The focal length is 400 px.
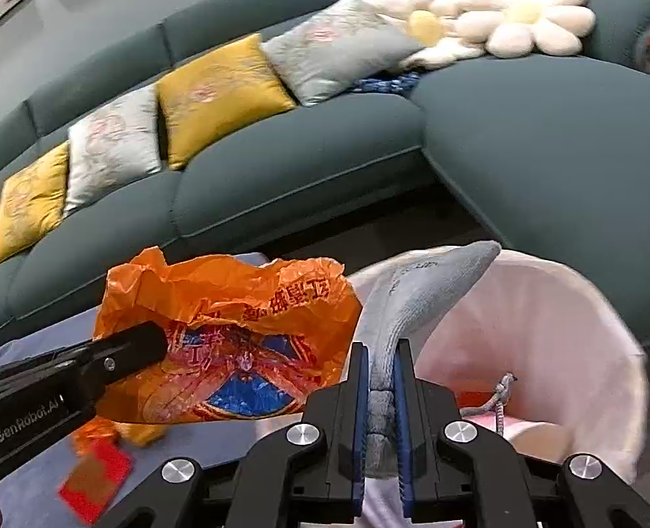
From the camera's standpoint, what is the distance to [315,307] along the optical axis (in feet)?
0.618

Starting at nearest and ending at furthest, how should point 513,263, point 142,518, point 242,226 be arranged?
point 142,518
point 513,263
point 242,226

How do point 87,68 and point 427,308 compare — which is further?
point 87,68

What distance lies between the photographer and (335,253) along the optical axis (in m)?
1.246

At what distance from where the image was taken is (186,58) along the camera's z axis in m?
1.375

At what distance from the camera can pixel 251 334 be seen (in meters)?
0.180

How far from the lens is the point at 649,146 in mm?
527

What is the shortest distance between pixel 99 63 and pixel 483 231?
160.0 centimetres

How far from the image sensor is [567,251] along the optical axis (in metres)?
0.484

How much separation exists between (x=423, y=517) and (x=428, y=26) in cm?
153.0

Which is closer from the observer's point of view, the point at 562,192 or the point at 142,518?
the point at 142,518

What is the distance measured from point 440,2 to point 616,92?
0.831m

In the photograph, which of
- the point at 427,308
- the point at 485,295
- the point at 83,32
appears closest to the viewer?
the point at 427,308

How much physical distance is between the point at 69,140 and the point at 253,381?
1.619 meters

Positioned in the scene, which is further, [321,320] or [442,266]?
[321,320]

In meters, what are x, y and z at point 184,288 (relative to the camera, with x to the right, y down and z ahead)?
(-0.064, 0.011, 0.174)

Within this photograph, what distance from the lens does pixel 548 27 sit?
1.004 m

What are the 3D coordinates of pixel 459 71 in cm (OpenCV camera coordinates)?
(38.1, -56.9, 104.5)

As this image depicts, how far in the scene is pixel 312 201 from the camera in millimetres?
1024

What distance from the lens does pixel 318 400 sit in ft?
0.314

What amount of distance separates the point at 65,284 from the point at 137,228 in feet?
0.994

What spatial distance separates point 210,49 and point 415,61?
2.588 feet

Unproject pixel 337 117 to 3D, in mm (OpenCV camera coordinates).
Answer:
(27, -392, 1035)
